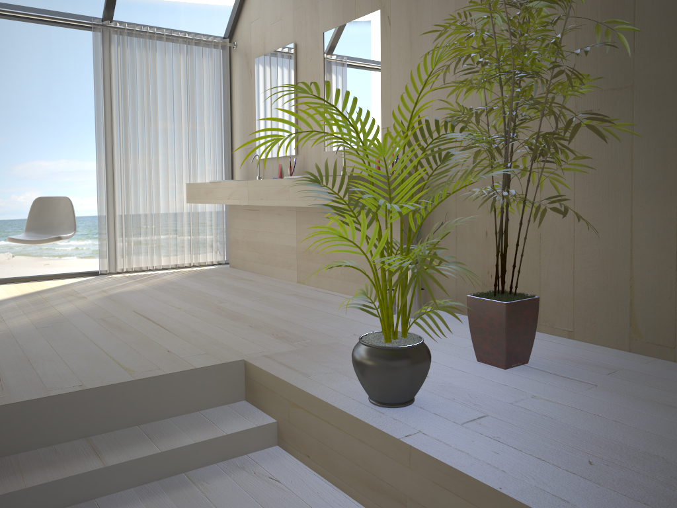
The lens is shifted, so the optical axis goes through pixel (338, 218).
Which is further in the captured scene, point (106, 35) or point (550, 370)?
point (106, 35)

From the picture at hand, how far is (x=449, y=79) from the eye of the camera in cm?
325

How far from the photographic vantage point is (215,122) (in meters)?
5.41

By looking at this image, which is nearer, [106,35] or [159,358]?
[159,358]

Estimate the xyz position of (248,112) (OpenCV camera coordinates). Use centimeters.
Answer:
(-81, -96, 527)

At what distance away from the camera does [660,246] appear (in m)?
2.35

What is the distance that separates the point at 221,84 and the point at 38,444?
3988mm

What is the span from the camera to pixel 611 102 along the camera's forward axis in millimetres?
2496

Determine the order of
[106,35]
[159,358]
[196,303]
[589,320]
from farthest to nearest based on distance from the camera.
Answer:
[106,35] > [196,303] > [589,320] > [159,358]

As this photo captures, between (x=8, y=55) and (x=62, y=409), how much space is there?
45.4 feet

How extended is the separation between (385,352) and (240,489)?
2.15ft

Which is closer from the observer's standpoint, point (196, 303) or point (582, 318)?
point (582, 318)

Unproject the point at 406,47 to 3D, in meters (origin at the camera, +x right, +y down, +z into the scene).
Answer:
(0.41, -1.03, 3.54)

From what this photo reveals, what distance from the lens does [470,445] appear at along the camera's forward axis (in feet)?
5.18

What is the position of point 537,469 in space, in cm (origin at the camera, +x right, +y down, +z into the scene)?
(49, 62, 144)

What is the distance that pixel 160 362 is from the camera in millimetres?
2380

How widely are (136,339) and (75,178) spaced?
498 inches

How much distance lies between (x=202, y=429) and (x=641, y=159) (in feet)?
6.65

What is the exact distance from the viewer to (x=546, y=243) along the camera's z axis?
9.13ft

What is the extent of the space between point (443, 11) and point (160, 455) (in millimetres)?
2636

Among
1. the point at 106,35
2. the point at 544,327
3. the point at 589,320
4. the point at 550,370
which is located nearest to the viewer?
the point at 550,370

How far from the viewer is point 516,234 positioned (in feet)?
9.59

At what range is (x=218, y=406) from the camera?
92.7 inches
